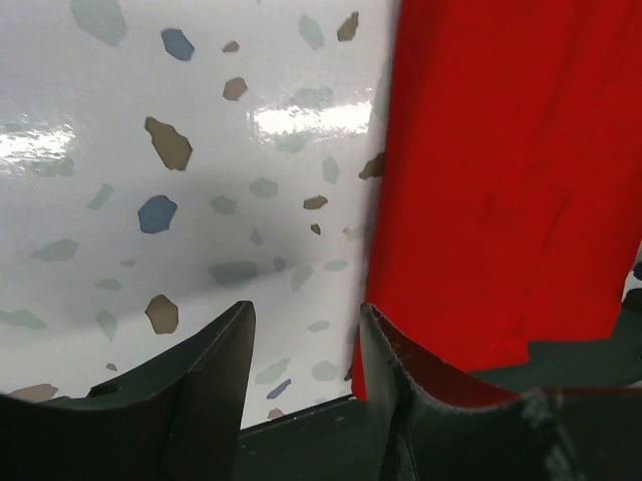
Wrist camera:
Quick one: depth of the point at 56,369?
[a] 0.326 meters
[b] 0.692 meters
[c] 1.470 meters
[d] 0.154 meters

d

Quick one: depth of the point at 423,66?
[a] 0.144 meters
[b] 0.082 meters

a

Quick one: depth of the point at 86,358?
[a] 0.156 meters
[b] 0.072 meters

a

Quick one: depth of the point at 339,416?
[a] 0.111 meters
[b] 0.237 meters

b

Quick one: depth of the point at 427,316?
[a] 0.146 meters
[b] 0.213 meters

b

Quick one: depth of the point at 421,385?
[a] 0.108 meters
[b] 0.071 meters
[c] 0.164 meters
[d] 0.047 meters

b

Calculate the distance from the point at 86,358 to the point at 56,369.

0.011 meters

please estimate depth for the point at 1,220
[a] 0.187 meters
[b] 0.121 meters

b

